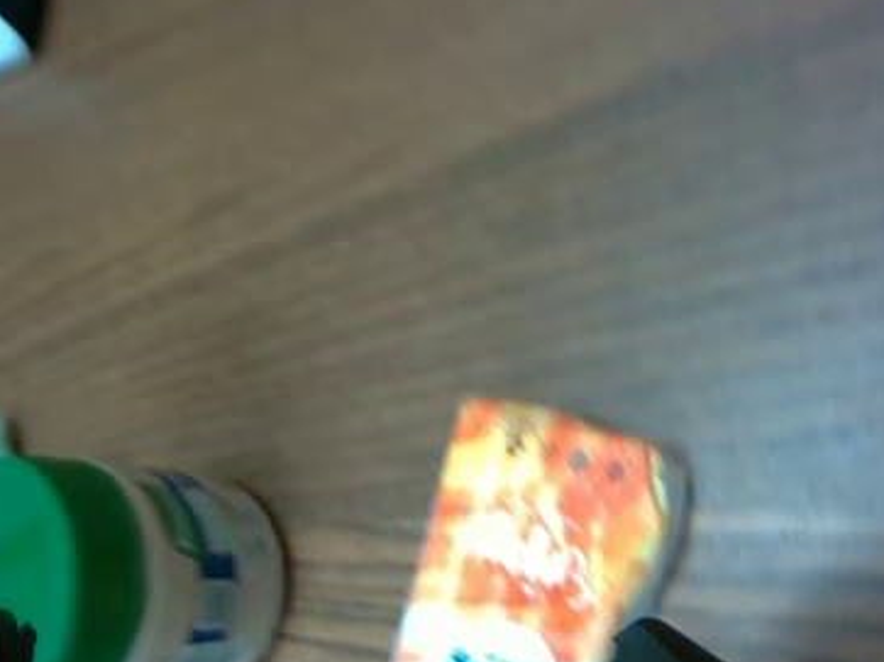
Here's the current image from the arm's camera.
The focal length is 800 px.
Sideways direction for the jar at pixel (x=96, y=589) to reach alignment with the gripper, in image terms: right.
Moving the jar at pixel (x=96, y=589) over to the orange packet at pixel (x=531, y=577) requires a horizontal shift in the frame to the right.
